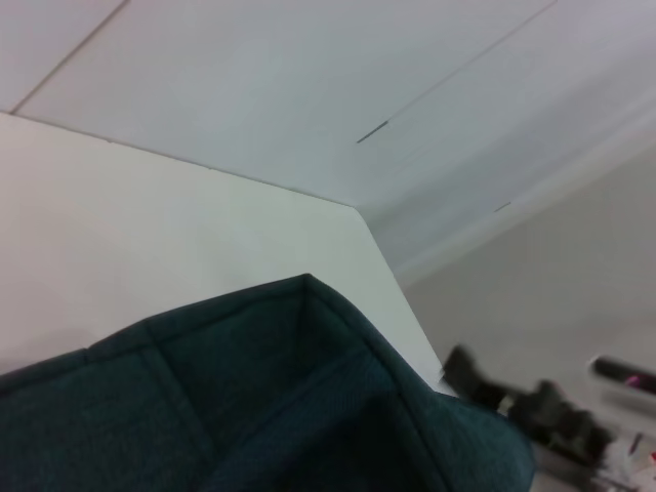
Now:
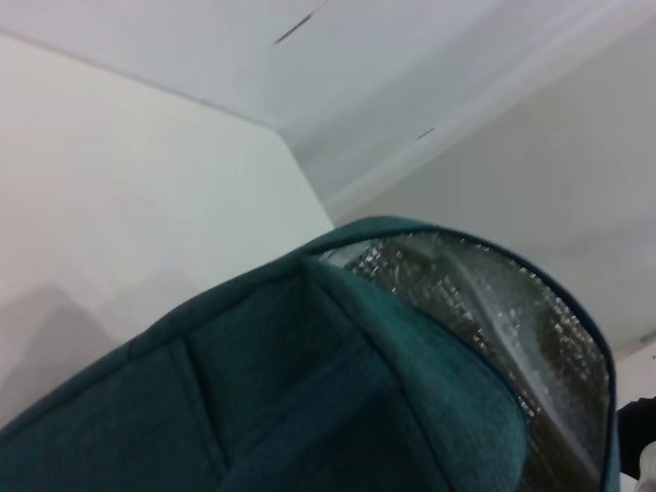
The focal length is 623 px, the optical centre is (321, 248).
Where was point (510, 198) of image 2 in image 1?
[585, 274]
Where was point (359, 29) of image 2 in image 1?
[432, 128]
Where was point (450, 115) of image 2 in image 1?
[524, 193]
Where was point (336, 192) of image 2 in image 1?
[410, 258]
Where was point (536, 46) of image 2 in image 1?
[611, 135]
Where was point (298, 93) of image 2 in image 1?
[375, 179]
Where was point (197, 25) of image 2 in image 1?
[291, 132]
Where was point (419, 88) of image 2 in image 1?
[491, 172]
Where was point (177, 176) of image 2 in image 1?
[265, 256]
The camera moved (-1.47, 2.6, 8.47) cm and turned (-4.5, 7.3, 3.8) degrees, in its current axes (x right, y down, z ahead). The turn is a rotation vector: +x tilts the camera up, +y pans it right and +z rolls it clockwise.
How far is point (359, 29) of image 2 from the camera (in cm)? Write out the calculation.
Same point in image 1: (432, 128)
Lens distortion: small
Without the rotation = (432, 128) rotated by (4.5, -7.3, -3.8) degrees = (343, 74)
Shift in y = 74 − 29 = 45 px
Pixels from centre = 74 − 248 = -174 px
Depth = (focal length × move down − pixels from centre × move ahead) ÷ shift = (623 × 2.6 − (-174) × 8.47) ÷ 45 = (1619.8 − (-1473.78)) ÷ 45 = 3093.58 ÷ 45 = 68.7 cm
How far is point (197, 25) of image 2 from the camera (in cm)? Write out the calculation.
Same point in image 1: (291, 132)
Lens distortion: small
Without the rotation = (291, 132) rotated by (4.5, -7.3, -3.8) degrees = (200, 83)
Shift in y = 83 − 25 = 58 px
Pixels from centre = 83 − 248 = -165 px
Depth = (focal length × move down − pixels from centre × move ahead) ÷ shift = (623 × 2.6 − (-165) × 8.47) ÷ 58 = (1619.8 − (-1397.55)) ÷ 58 = 3017.35 ÷ 58 = 52.0 cm
